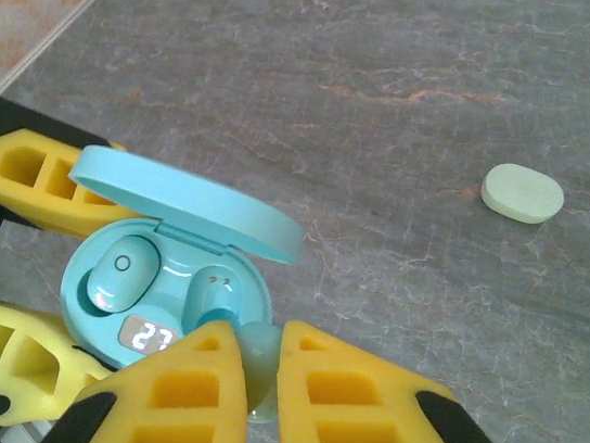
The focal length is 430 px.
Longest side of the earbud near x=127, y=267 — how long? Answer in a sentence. That's around 2.1cm.
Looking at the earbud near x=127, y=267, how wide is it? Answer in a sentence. It measures about 1.4cm.
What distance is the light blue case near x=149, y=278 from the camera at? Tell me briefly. 11.5cm.
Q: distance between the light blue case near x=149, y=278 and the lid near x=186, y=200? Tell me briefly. Straight line: 3.8cm.
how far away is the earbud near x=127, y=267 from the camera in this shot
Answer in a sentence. It's 11.2cm away.
